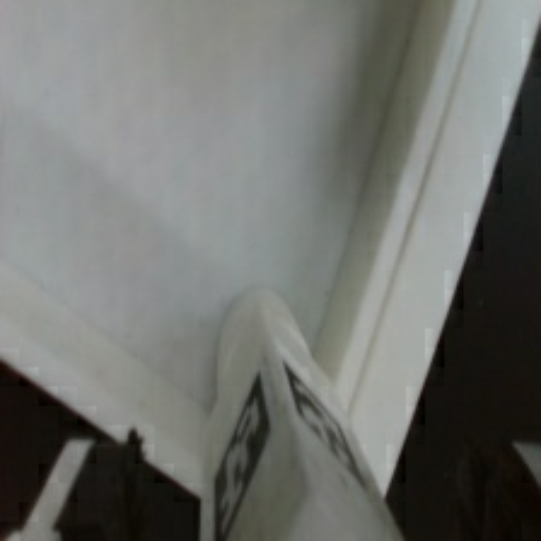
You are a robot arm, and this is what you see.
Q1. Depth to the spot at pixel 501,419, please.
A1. 6.9 in.

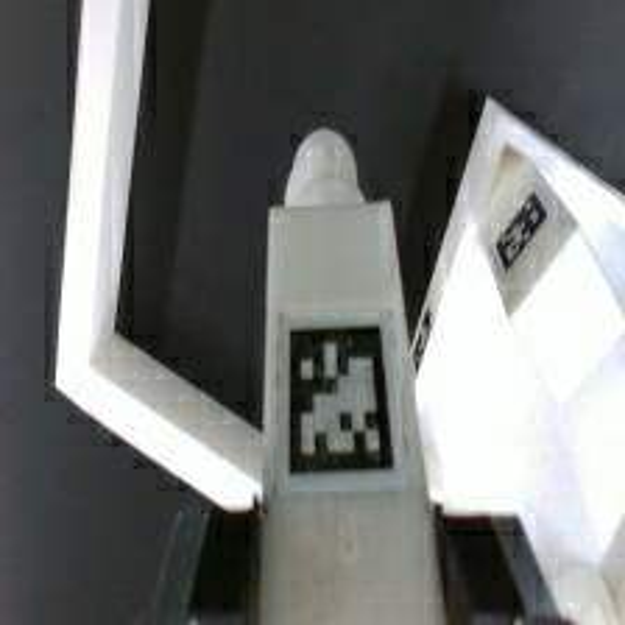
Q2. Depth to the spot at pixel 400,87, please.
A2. 9.5 in.

